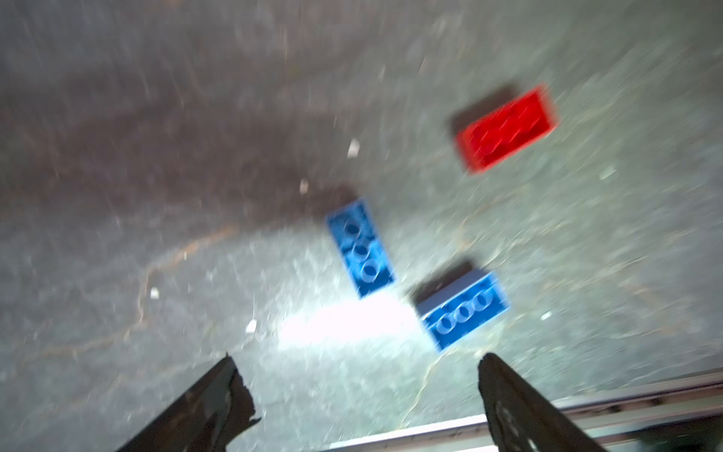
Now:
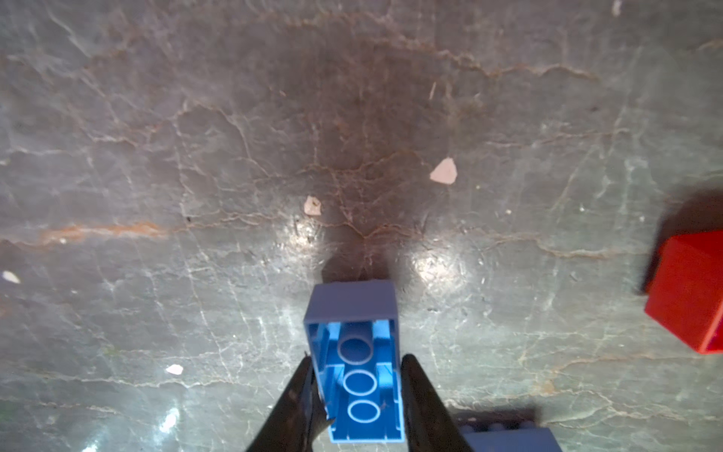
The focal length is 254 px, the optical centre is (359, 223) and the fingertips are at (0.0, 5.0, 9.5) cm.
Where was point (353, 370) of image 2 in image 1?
[355, 243]
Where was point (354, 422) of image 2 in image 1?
[367, 283]
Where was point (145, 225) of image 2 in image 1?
[227, 226]
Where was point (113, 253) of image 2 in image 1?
[211, 252]
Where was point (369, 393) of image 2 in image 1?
[367, 257]
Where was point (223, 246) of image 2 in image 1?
[267, 224]
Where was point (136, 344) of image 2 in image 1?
[226, 315]
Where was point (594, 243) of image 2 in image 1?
[431, 154]
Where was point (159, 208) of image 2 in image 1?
[233, 215]
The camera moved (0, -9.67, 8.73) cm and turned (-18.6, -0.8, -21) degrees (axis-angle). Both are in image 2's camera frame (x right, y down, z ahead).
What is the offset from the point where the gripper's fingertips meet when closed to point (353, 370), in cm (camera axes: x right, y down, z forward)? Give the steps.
Same point in image 1: (355, 243)
Lens distortion: small
Without the rotation = (355, 243) rotated by (18.6, 0.8, 21) degrees = (367, 159)
Shift in y = 159 − 370 = -211 px
Pixels from centre = 159 − 223 = -64 px
Depth = (focal length × move down − pixels from centre × move ahead) / shift = (254 × (-9.67) − (-64) × 8.73) / (-211) = (-2456.18 − (-558.72)) / (-211) = -1897.46 / (-211) = 9.0 cm
Right of the camera ≈ -0.2 cm
Down from the camera ≈ 4.8 cm
From the fingertips = (right, down, depth) − fingertips = (-0.2, 4.8, 9.0) − (0.0, 5.0, 9.5) = (-0.2, -0.2, -0.5) cm
If I closed now, would that point be between the fingertips? yes
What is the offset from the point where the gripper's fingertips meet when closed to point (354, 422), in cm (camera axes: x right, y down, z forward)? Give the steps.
Same point in image 1: (367, 283)
Lens distortion: small
Without the rotation = (367, 283) rotated by (18.6, 0.8, 21) degrees = (364, 201)
Shift in y = 201 − 422 = -221 px
Pixels from centre = 201 − 223 = -22 px
Depth = (focal length × move down − pixels from centre × move ahead) / shift = (254 × (-9.67) − (-22) × 8.73) / (-221) = (-2456.18 − (-192.06)) / (-221) = -2264.12 / (-221) = 10.2 cm
Right of the camera ≈ -0.2 cm
Down from the camera ≈ 7.5 cm
From the fingertips = (right, down, depth) − fingertips = (-0.2, 7.5, 10.2) − (0.0, 5.0, 9.5) = (-0.2, 2.5, 0.7) cm
If I closed now, would that point be between the fingertips? no
